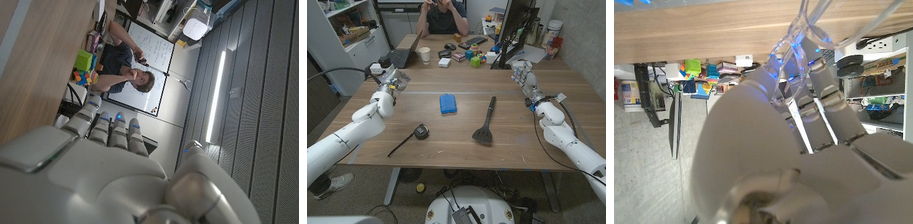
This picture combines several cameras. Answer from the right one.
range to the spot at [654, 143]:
51.4 inches
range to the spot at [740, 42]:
16.7 inches
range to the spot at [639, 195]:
43.9 inches
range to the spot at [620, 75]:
28.4 inches
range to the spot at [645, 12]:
10.9 inches
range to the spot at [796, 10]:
11.5 inches
